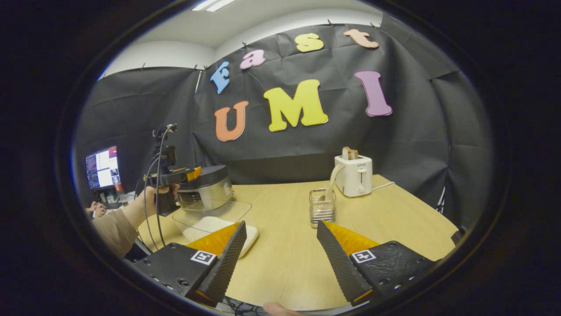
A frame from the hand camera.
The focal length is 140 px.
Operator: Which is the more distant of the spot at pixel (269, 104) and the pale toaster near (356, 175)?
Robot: The spot at pixel (269, 104), by depth.
